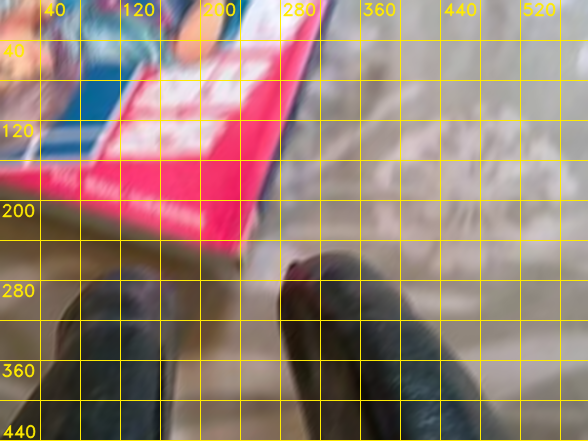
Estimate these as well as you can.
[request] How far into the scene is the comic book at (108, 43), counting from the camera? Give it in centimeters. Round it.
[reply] ~22 centimetres
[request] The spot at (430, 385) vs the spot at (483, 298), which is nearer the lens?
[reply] The spot at (430, 385)
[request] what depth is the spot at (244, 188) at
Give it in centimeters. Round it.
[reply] ~21 centimetres
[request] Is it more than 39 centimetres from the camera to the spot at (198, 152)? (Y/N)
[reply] N
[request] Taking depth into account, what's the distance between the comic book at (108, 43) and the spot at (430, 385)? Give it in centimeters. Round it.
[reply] ~19 centimetres
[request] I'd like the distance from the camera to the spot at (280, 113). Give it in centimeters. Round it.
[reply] ~22 centimetres
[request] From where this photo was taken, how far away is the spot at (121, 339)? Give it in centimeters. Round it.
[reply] ~7 centimetres
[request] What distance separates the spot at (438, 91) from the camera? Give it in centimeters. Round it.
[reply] ~24 centimetres
